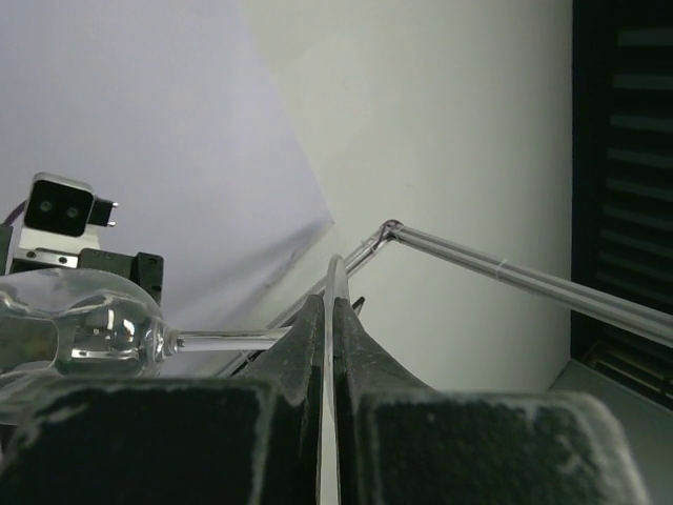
i need the depth for pixel column 518, row 387
Report lengths in metres.

About 2.300m.

Where along the depth axis is pixel column 615, row 233, counting from the camera? Report lengths in metres.

About 2.133m.

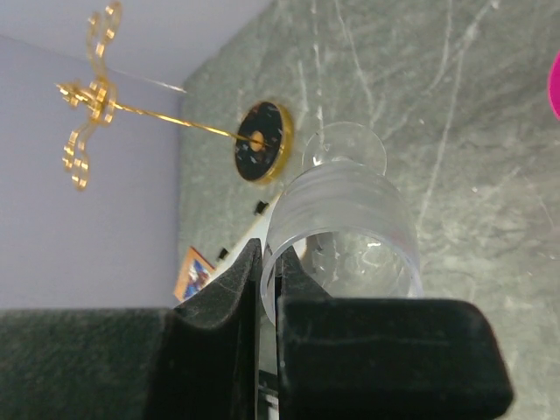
i need the depth for pixel column 522, row 216
Report lengths in metres.

About 0.333m.

Where along the depth axis is pixel column 388, row 229, counting from the camera? Report lengths in metres.

About 0.128m.

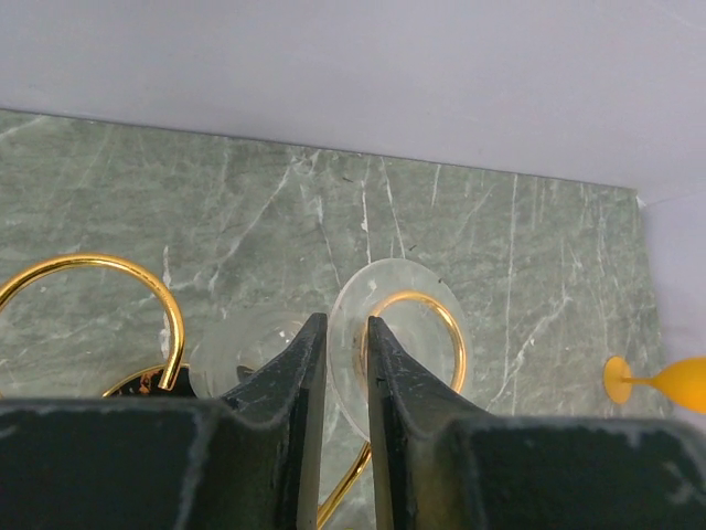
i need the depth for pixel column 489, row 141
Report lengths in metres.

About 0.534m.

Where along the depth axis is pixel column 66, row 294, counting from the camera? Report lengths in metres.

About 0.364m.

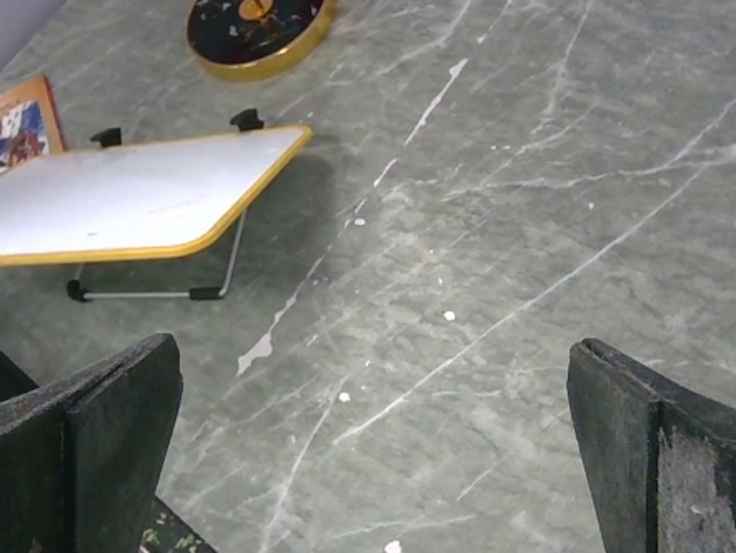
i need the depth for pixel column 380, row 209
Report lengths in metres.

About 0.522m.

Where along the depth axis is pixel column 0, row 202, counting from the camera? Report lengths in metres.

About 0.524m.

